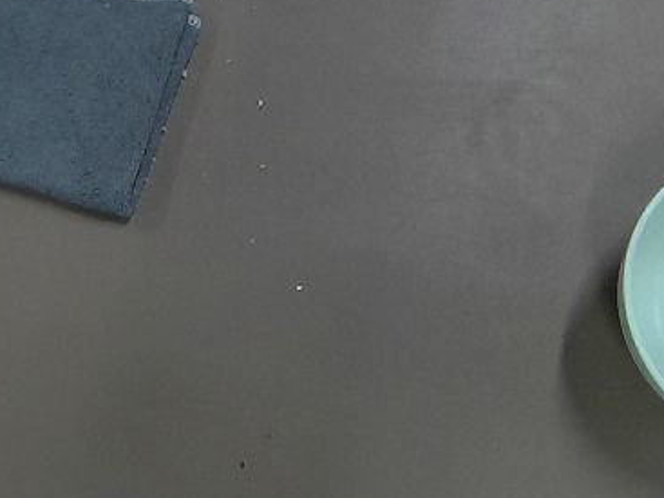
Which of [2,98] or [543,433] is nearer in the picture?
[543,433]

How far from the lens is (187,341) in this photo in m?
0.419

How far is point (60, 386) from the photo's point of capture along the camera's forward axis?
414 mm

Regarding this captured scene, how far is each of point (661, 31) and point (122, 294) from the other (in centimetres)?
30.8

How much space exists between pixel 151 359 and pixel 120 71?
0.155 metres

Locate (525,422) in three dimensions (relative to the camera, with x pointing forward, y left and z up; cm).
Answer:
(40.9, -9.2, -8.3)

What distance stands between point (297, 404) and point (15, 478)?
14.8 cm

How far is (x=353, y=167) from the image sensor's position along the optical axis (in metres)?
0.439

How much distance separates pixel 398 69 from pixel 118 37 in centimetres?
15.1

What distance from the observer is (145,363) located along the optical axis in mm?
417

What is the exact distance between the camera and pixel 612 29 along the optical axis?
1.490ft

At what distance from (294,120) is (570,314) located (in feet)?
0.559

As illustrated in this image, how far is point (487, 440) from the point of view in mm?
407

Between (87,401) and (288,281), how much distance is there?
0.119 meters

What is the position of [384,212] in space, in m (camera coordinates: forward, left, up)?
(0.433, -0.026, 0.018)

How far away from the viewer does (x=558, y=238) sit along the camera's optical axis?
16.91 inches

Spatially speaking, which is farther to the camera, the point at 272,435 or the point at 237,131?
the point at 237,131

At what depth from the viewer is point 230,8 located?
0.460 meters

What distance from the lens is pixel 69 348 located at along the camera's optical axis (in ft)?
1.374

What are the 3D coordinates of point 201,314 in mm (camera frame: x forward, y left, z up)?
(422, 66, -33)

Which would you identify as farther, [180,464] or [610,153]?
[610,153]
